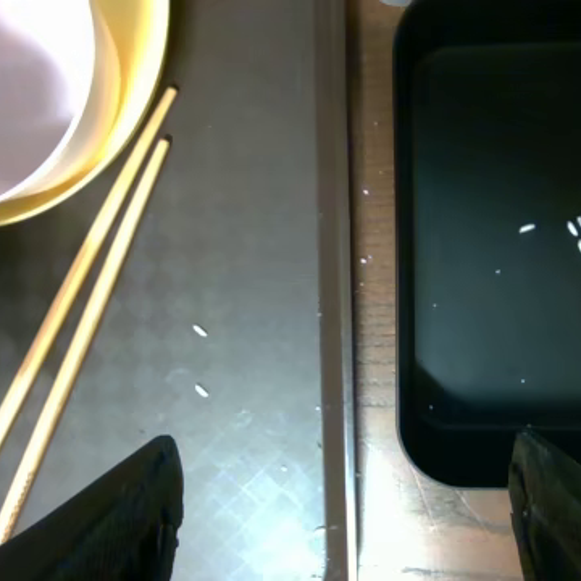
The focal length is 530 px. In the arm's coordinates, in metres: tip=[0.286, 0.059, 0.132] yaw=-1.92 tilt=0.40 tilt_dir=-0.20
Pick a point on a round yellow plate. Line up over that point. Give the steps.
Round yellow plate: at (131, 25)
Where the gripper would land: (356, 355)
Error right in the picture ≈ -0.095 m
Error up in the picture ≈ 0.142 m
Picture right, in the arm's axes = (cos(yaw), sin(yaw)) = (cos(-1.92), sin(-1.92)) = (-0.342, -0.940)
Picture up, in the arm's axes = (-sin(yaw), cos(yaw)) = (0.940, -0.342)
Move = error right · picture right + error up · picture up = -0.095 · (-0.342, -0.940) + 0.142 · (0.940, -0.342) = (0.166, 0.041) m
Target = tip + move = (0.286, 0.059) + (0.166, 0.041) = (0.452, 0.100) m
Length of the move = √(0.166² + 0.041²) = 0.171 m
Lined up before the move (within 0.02 m)? 0.171 ≥ 0.02, so no
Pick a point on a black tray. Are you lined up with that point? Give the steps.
Black tray: at (510, 66)
Where the gripper would land: (356, 355)
Error right in the picture ≈ 0.065 m
Error up in the picture ≈ 0.125 m
Picture right, in the arm's axes = (cos(yaw), sin(yaw)) = (cos(-1.92), sin(-1.92)) = (-0.342, -0.940)
Picture up, in the arm's axes = (-sin(yaw), cos(yaw)) = (0.940, -0.342)
Move = error right · picture right + error up · picture up = 0.065 · (-0.342, -0.940) + 0.125 · (0.940, -0.342) = (0.095, -0.104) m
Target = tip + move = (0.286, 0.059) + (0.095, -0.104) = (0.381, -0.045) m
Length of the move = √(0.095² + (-0.104)²) = 0.141 m
Lined up (within 0.02 m)? 0.141 ≥ 0.02, so no
